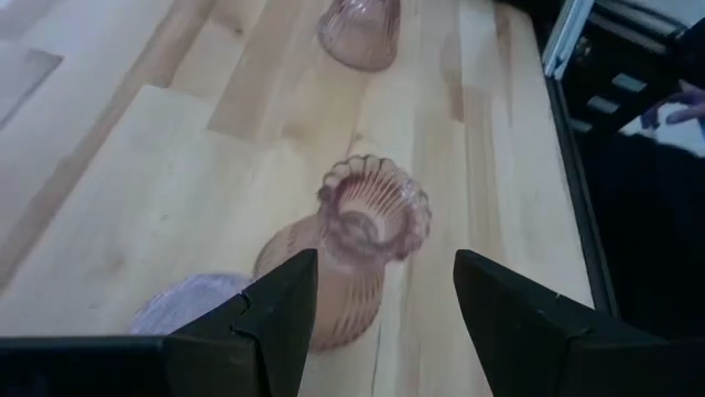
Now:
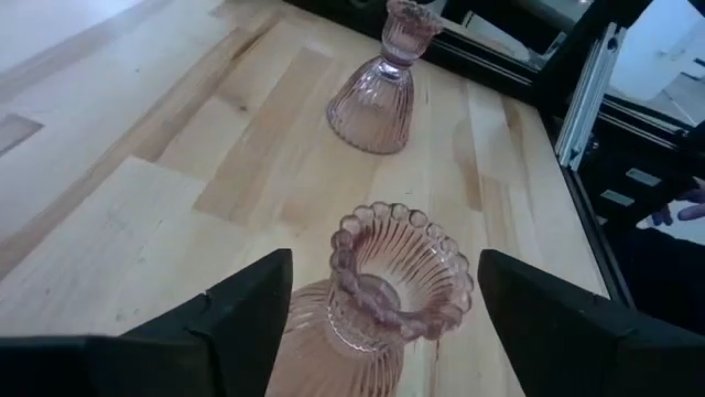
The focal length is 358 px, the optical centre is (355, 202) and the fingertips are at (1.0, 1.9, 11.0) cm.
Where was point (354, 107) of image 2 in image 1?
[343, 24]
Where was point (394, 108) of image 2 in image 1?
[382, 23]
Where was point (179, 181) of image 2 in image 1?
[191, 104]
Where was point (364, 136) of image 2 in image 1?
[354, 54]
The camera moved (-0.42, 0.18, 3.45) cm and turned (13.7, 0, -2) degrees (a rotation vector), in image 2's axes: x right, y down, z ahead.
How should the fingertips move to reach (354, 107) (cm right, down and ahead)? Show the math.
In image 1: (343, 24)
Lens distortion: small, but the point shifts too little to triangulate reliably
Depth by eye ≈ 26.2 cm
Right of the camera = (x - centre x) · depth / focal length = (354 - 355) · 26.2 / 358 = -0.1 cm
Down from the camera = (y - centre y) · depth / focal length = (107 - 202) · 26.2 / 358 = -7.0 cm
From the fingertips = (right, down, depth) - fingertips = (-0.1, -7.0, 26.2) - (1.0, 1.9, 11.0) = (-1.1, -8.9, 15.2) cm
Would the fingertips close on that exact spot? no
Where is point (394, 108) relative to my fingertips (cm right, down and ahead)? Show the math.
In image 1: (382, 23)
Lens distortion: small, but the point shifts too little to triangulate reliably
Depth by eye ≈ 25.8 cm
Right of the camera = (x - centre x) · depth / focal length = (394 - 355) · 25.8 / 358 = 2.8 cm
Down from the camera = (y - centre y) · depth / focal length = (108 - 202) · 25.8 / 358 = -6.8 cm
From the fingertips = (right, down, depth) - fingertips = (2.8, -6.8, 25.8) - (1.0, 1.9, 11.0) = (1.8, -8.7, 14.8) cm
Would the fingertips close on that exact spot? no
